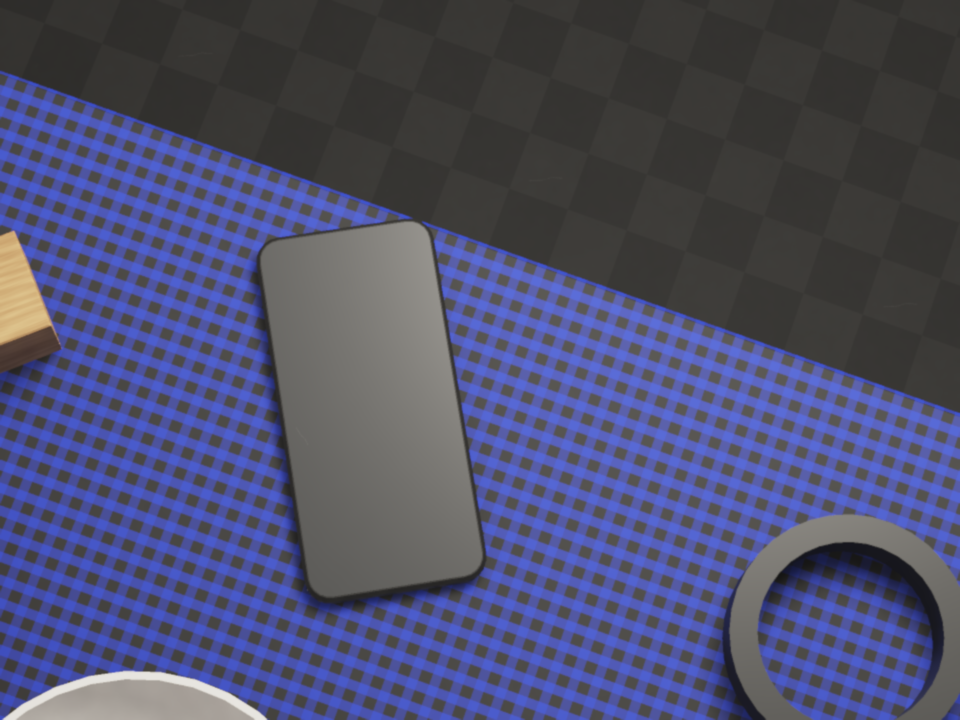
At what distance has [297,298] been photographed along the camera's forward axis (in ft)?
3.812

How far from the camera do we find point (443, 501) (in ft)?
3.755

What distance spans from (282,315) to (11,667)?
0.182 metres

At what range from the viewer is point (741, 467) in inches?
45.71

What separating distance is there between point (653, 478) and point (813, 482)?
2.64 inches

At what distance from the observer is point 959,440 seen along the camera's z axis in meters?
1.167

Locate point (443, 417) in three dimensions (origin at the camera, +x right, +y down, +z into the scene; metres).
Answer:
(-0.015, 0.024, 1.153)

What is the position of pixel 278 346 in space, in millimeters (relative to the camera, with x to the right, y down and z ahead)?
(-84, -6, 1157)

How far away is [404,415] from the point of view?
1152 mm

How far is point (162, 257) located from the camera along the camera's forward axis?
3.845 ft

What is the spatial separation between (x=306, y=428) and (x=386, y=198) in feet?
3.269

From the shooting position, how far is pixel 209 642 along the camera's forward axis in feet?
3.726

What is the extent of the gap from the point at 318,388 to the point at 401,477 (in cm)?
5.1

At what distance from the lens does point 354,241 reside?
116.8cm

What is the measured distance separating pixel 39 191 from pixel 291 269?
4.47 inches

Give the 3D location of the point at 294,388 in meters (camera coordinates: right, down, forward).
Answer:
(-0.077, 0.012, 1.153)

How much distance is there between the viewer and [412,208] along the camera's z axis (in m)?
2.133
